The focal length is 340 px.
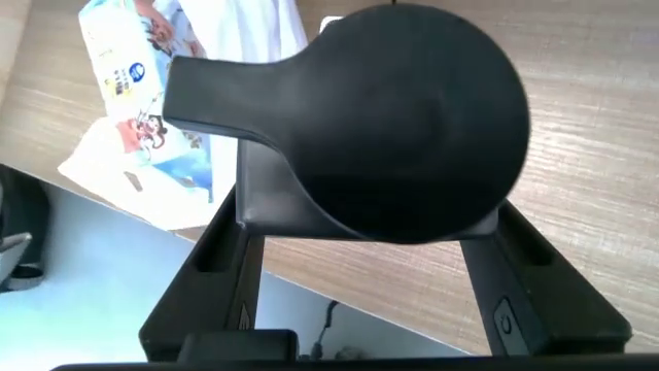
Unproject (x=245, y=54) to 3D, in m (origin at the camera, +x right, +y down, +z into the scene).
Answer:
(-0.079, -0.124, 0.319)

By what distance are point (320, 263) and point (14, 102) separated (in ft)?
2.035

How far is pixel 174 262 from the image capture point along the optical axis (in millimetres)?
1287

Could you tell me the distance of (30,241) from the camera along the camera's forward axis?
1.449 metres

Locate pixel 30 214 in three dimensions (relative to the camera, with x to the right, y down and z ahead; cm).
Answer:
(-132.5, 13.7, 147.0)

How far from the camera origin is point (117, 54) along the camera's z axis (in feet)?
1.119

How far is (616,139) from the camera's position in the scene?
277mm

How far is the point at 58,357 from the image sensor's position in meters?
1.403

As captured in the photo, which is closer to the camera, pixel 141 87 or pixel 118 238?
pixel 141 87

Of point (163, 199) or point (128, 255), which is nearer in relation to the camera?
point (163, 199)

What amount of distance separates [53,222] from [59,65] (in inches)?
54.74

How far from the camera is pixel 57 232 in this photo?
1543 millimetres

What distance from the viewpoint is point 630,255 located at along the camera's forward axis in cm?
26.5

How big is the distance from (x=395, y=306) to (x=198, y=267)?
0.897 feet

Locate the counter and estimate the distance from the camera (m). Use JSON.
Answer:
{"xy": [587, 134], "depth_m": 0.284}

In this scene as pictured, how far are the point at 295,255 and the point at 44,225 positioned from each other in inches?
68.41

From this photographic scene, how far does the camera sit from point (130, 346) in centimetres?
129.6
